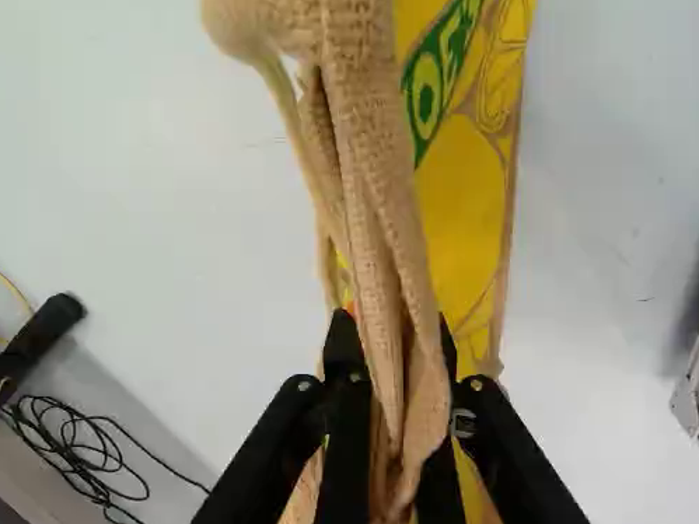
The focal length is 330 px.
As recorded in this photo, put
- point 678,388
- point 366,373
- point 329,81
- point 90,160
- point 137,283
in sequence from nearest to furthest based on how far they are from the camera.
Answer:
point 329,81 → point 366,373 → point 678,388 → point 90,160 → point 137,283

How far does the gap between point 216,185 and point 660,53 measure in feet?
2.08

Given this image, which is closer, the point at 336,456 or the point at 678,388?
the point at 336,456

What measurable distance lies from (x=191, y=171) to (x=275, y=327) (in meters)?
0.30

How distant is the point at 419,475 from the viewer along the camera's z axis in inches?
3.85

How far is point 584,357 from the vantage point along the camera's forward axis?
1.626 ft

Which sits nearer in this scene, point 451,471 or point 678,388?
point 451,471

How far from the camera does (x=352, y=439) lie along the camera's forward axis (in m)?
0.11

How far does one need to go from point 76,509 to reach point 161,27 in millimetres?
1278

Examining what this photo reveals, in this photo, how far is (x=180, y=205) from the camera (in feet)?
1.99

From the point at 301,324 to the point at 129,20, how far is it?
54.0 centimetres

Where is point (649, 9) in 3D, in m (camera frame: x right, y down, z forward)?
(0.341, -0.289, 0.325)

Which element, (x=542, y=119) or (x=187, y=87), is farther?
(x=187, y=87)

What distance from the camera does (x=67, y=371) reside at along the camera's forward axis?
87.8cm

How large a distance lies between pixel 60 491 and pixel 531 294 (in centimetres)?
136.4

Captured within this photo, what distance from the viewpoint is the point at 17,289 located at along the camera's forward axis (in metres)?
0.81

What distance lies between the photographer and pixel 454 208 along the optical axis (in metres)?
0.22

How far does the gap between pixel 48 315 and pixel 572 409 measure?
1017 millimetres

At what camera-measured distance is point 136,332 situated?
0.76 m

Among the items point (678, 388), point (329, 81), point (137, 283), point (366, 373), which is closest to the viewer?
point (329, 81)

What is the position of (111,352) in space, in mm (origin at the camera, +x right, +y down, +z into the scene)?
(-517, 196, 804)

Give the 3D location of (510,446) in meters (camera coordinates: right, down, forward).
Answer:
(0.049, 0.056, 0.100)

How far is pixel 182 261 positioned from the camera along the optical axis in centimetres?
65.0
